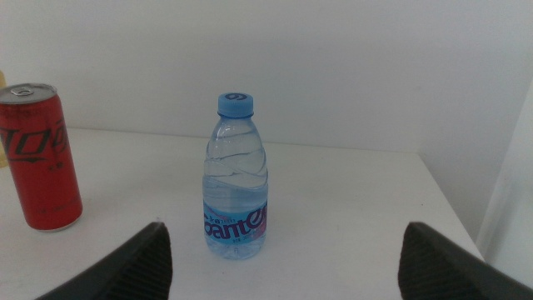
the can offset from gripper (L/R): 22.9 centimeters to the left
